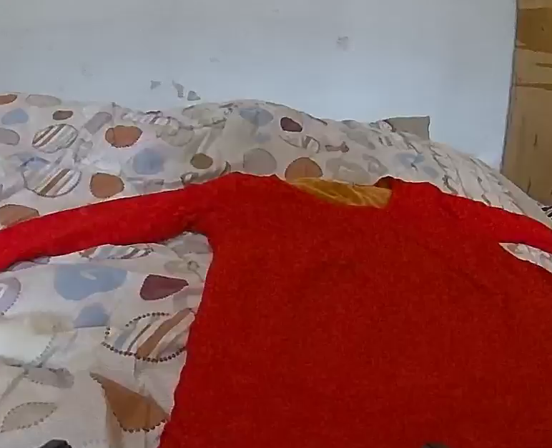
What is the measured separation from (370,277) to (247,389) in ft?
0.63

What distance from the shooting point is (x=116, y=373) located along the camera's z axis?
0.34m

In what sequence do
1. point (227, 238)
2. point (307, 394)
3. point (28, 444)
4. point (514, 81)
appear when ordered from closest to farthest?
point (28, 444)
point (307, 394)
point (227, 238)
point (514, 81)

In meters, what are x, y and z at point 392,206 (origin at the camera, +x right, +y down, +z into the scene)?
(0.161, -0.027, 0.729)

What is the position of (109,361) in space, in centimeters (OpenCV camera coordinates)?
(-11.8, 9.6, 35.5)

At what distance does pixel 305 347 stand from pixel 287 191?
0.34m

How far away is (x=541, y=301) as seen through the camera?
0.43m

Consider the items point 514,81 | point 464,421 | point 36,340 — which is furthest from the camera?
point 514,81

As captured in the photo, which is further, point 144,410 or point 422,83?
point 422,83

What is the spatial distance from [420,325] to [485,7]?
62.41 inches

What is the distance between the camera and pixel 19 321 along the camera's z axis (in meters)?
0.40

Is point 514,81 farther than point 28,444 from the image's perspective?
Yes

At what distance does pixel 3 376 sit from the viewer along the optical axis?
0.33m

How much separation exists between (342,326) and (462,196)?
1.671ft

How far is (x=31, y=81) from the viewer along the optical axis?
1610 mm

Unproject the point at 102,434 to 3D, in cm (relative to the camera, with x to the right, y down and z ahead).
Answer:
(-9.8, 11.7, 27.2)

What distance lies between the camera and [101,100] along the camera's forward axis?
1.65m

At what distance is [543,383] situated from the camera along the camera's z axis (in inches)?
12.35

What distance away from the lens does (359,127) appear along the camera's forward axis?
102.6cm

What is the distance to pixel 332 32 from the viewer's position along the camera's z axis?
1.63 meters

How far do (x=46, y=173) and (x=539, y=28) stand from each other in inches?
58.75

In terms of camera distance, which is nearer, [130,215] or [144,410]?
[144,410]

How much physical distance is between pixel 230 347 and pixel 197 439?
82 millimetres
